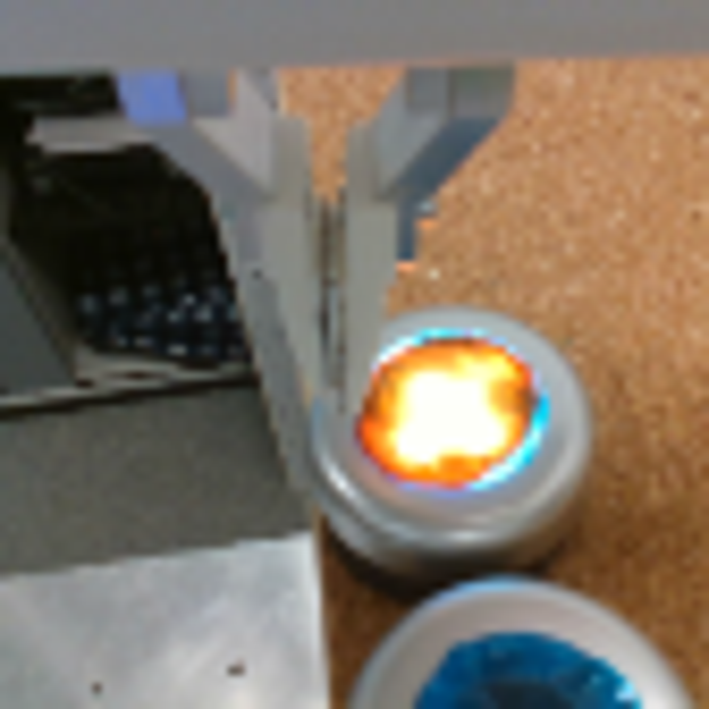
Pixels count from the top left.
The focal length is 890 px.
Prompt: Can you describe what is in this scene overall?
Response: A grey two-fingered gripper reaches down over a speckled brown surface. Next to its fingertips is a round silver object with a bright, glowing orange and white top, and a similar one with a blue centre is partly in view below it. On the left are a flat metal plate, a grey surface and a dark area with small shiny bumps.

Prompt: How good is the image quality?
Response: The picture is blurry and low in resolution, with the brightest part of the glow washed out to white.

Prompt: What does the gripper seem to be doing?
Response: It seems to be touching or pressing a round silver object that has a glowing top.

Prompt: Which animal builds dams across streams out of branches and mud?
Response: The beaver

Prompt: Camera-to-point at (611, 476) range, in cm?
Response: 23.3 cm.

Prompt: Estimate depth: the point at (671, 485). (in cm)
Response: 23.0 cm.

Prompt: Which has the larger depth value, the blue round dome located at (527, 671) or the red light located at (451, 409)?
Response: The red light.

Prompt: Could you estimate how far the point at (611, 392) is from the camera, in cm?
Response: 24.8 cm.

